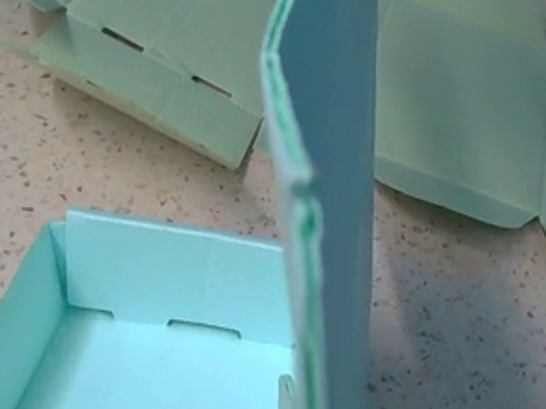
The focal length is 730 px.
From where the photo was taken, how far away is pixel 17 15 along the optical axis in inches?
13.72

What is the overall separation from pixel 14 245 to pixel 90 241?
5.2cm

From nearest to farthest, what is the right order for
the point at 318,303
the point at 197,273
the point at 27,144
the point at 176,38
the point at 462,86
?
1. the point at 318,303
2. the point at 197,273
3. the point at 27,144
4. the point at 176,38
5. the point at 462,86

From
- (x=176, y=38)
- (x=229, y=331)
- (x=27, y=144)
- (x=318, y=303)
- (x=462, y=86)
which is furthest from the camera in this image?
(x=462, y=86)

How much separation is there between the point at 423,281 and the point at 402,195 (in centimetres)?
4.7

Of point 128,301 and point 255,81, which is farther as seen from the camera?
point 255,81

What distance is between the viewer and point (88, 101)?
1.076 ft

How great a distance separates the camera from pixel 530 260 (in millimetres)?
338

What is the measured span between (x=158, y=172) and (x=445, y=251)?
0.132 m

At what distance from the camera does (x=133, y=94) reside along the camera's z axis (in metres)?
0.313

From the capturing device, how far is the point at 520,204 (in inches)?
13.87

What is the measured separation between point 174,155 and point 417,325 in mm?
127

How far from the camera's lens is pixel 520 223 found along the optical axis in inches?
13.57

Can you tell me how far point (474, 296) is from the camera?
0.317m

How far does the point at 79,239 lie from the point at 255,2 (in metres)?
0.204

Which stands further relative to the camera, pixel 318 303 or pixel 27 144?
pixel 27 144

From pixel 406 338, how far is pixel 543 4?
29.5cm

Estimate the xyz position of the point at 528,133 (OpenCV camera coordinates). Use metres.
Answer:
(0.139, -0.039, 0.391)

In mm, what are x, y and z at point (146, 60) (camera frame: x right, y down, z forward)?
(-57, -65, 338)

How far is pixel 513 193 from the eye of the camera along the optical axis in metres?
0.356

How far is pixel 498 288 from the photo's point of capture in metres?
0.323

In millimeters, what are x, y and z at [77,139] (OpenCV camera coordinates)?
(-81, -27, 314)

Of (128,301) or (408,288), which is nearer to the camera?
(128,301)
